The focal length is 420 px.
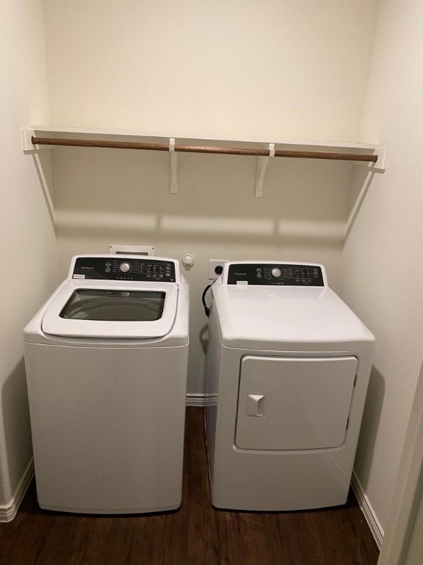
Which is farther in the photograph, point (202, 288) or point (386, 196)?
point (202, 288)

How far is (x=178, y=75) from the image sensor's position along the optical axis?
202 cm

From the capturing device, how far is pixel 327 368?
5.25 ft

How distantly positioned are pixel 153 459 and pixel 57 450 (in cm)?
37

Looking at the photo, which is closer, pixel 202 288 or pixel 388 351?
pixel 388 351

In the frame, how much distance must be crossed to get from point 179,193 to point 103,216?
41 cm

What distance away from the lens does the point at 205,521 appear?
5.87 feet

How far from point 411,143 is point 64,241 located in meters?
1.67

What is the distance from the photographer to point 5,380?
5.44 feet

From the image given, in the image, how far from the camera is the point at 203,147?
1.87 m

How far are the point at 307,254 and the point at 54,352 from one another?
140 centimetres

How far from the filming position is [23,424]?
188cm

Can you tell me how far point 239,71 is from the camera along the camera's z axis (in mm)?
2023

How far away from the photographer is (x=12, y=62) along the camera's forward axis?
159 cm

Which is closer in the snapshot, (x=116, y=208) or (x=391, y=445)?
(x=391, y=445)

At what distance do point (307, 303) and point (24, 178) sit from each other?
131 centimetres

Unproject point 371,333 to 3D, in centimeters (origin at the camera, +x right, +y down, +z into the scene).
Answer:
(66, 21, 175)

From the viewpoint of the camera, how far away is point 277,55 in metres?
2.01

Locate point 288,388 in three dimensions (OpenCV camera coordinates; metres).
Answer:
(0.29, 0.40, 1.61)

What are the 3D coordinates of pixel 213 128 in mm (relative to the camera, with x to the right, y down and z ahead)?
(9, -758, 2092)

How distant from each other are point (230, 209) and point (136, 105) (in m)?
0.68
